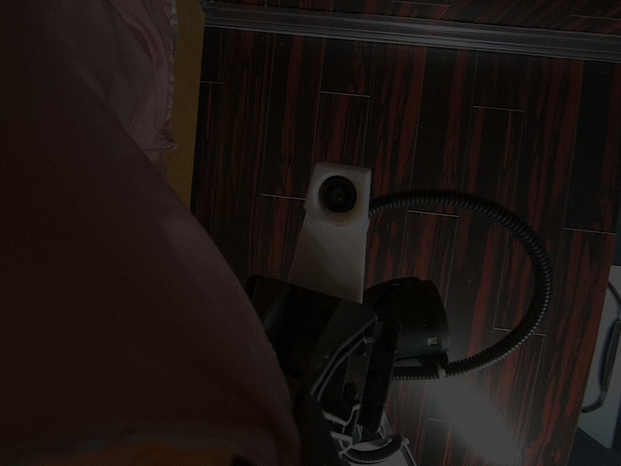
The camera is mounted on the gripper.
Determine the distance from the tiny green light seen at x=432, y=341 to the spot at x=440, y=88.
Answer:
0.616 meters
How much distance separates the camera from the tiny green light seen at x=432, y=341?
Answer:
0.242 meters
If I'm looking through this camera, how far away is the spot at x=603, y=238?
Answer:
0.713 meters
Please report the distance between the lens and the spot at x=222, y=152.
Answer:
0.679 meters
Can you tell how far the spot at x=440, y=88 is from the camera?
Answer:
0.693 meters
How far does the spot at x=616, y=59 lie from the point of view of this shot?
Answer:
0.700 meters
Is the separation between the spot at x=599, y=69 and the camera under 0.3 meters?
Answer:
no
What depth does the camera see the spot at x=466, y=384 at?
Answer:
0.719 meters
